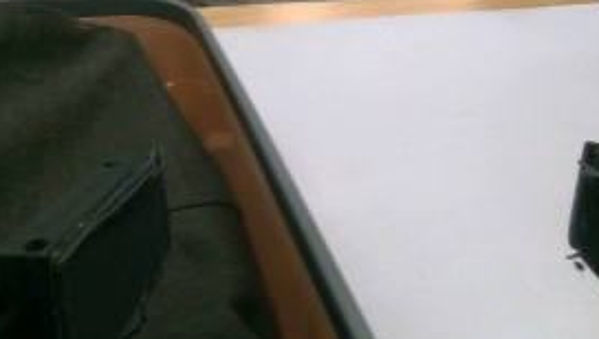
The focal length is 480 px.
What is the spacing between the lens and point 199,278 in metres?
0.14

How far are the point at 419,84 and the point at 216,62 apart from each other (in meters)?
0.22

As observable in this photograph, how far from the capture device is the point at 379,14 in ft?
1.74

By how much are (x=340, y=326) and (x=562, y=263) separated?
186 mm

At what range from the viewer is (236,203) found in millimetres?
190

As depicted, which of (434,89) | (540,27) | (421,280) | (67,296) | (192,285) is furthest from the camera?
(540,27)

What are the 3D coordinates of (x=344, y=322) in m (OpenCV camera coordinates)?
(0.011, 0.036, 0.115)

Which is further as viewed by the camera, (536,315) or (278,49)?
(278,49)

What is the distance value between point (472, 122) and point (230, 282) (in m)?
0.26

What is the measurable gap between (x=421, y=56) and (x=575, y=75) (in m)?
0.14

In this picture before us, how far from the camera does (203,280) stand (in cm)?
13.6

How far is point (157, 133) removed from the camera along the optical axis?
195mm

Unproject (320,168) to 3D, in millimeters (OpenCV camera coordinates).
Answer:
(13, -1, 294)

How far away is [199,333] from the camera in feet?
0.40

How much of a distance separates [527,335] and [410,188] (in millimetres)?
101

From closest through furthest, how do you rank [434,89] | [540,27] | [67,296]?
1. [67,296]
2. [434,89]
3. [540,27]

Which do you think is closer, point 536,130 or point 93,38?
point 93,38

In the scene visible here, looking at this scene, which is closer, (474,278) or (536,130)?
(474,278)

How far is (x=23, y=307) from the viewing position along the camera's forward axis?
62 mm

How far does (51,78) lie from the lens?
0.624 feet

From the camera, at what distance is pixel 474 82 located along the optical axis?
15.38 inches

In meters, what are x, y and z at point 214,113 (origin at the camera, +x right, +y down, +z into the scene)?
(-0.038, -0.026, 0.216)

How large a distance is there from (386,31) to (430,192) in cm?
22.3
